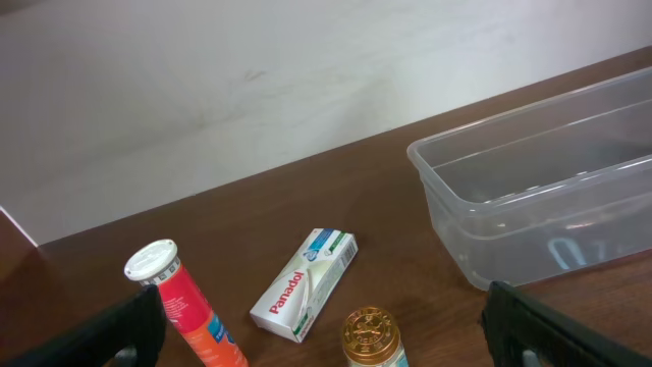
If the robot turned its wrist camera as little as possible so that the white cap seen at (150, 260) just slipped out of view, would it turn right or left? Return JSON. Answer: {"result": "right"}
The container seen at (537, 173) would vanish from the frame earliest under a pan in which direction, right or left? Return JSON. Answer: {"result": "left"}
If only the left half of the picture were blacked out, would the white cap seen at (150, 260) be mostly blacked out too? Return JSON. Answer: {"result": "yes"}
